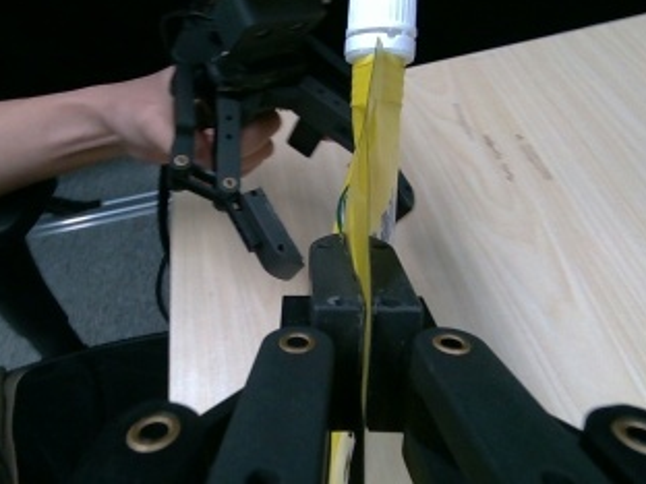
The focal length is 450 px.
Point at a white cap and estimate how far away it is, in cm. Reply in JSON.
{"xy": [382, 21], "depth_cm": 10.5}
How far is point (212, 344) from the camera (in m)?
0.30
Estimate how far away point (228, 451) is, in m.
0.05
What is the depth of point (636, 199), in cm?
31.0
